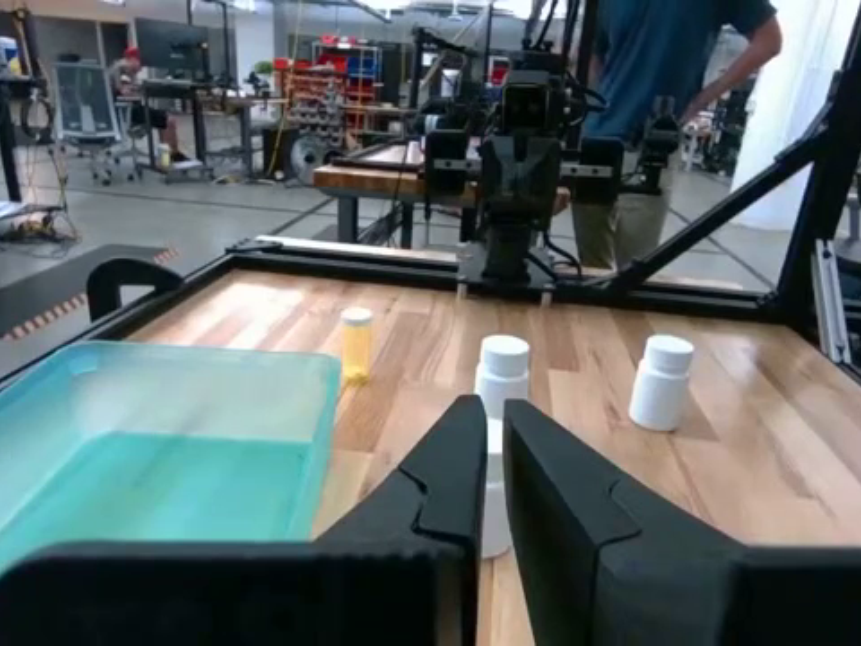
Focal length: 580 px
how far ahead along the gripper direction is the small yellowish bottle located at [356, 316]
In metres, please. Number only.
0.403

From the tips of the fingers, how far forward along the approach axis is the white bottle located at [662, 370] in metres? Number only.
0.325

How far sideways must you move the gripper to be aligned with the small yellowish bottle located at [356, 316] in metres? Number only. Count left as positive.
+0.093

